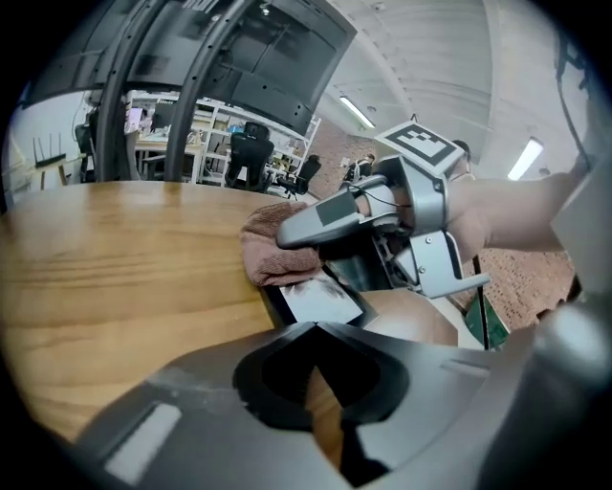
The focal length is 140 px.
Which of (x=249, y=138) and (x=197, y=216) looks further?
(x=249, y=138)

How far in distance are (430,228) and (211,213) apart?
11.96 inches

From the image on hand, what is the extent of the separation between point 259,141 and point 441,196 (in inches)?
74.47

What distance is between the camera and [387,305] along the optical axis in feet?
0.64

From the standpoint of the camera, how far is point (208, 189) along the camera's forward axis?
0.31 m

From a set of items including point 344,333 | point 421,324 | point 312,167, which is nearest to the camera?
point 344,333

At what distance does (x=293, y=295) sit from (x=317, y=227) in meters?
0.07

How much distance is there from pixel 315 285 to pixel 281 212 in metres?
0.09

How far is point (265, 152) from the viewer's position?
4.834 ft

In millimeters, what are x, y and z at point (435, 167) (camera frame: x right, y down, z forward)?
(112, -74, 96)

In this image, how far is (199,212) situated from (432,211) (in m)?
0.31

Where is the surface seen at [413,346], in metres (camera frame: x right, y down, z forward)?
(0.042, 0.041, 0.046)

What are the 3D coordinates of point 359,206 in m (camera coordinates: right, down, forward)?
(0.042, -0.038, 0.121)

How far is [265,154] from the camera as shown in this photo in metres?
1.49

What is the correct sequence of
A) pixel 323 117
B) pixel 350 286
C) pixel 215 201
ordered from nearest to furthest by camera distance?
pixel 350 286 < pixel 215 201 < pixel 323 117

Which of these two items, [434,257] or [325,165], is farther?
[325,165]

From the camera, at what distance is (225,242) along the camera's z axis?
17.8cm

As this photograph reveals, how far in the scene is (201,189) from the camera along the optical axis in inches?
11.27

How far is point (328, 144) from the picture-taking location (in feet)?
13.19

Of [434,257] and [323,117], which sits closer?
[434,257]

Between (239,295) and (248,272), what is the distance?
0.93 inches

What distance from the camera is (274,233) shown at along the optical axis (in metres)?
0.15

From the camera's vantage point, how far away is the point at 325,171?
432.6 centimetres
